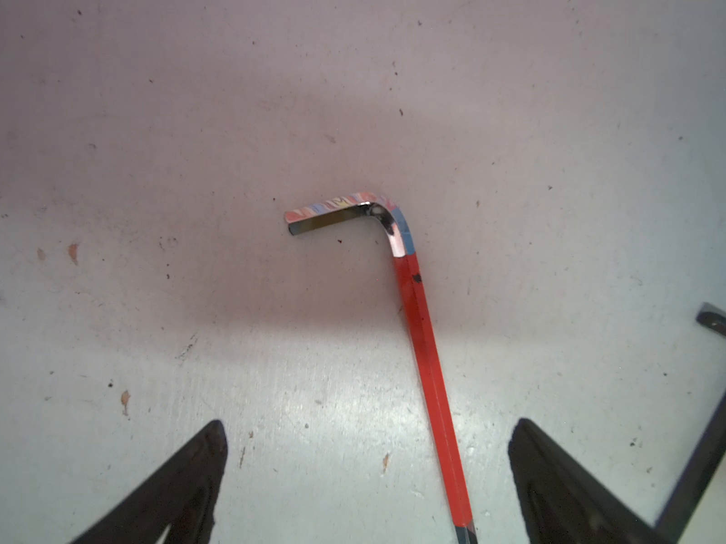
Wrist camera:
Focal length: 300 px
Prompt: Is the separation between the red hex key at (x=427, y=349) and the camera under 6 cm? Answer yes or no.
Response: No.

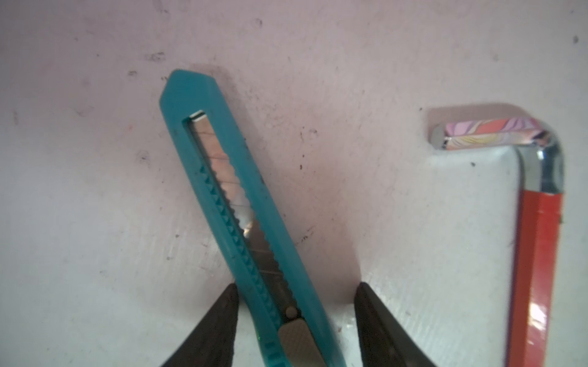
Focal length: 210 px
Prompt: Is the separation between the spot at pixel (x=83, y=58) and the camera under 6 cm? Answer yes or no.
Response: No.

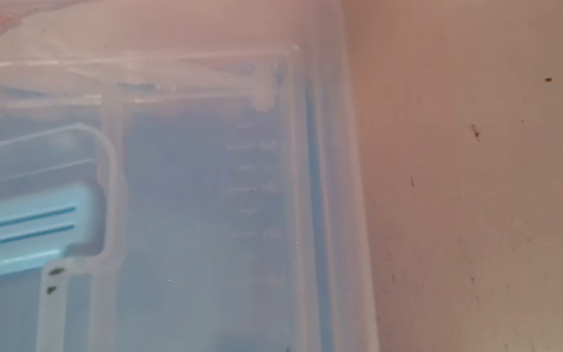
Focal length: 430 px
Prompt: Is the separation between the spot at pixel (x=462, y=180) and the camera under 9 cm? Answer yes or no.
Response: No.

